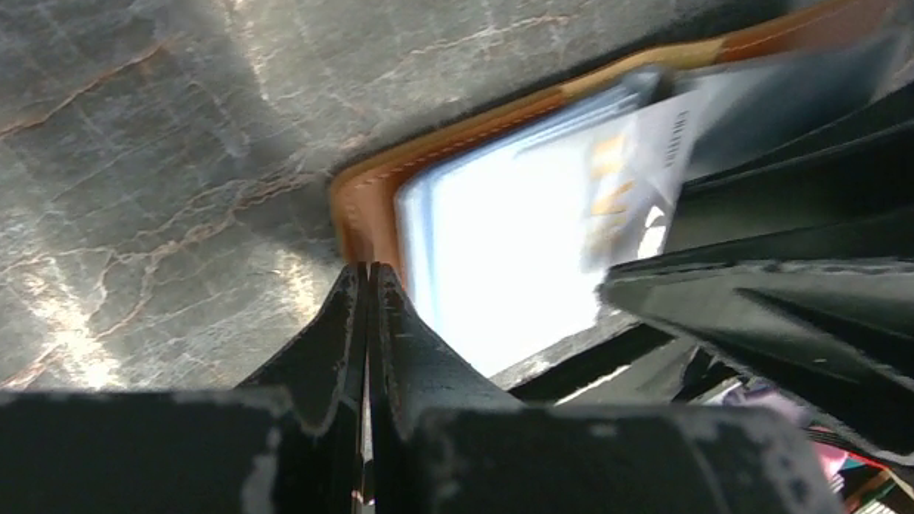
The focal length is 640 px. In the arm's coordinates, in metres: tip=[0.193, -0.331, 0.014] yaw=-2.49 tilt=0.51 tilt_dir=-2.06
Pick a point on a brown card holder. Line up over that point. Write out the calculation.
Brown card holder: pixel (842, 19)
Where the gripper would land: (354, 258)
Gap right in the picture ≈ 0.156 m
Gap up in the picture ≈ 0.033 m
Picture right, in the arm's axes = (cos(yaw), sin(yaw)) = (cos(-2.49), sin(-2.49)) = (-0.795, -0.606)
Picture up, in the arm's axes = (-sin(yaw), cos(yaw)) = (0.606, -0.795)
Move = gap right × picture right + gap up × picture up = 0.156 × (-0.795, -0.606) + 0.033 × (0.606, -0.795) = (-0.104, -0.121) m
New position = tip + move = (0.193, -0.331) + (-0.104, -0.121) = (0.089, -0.452) m
Distance to move = √((-0.104)² + (-0.121)²) = 0.160 m
Lined up to begin with (within 0.02 m)? 0.160 ≥ 0.02, so no
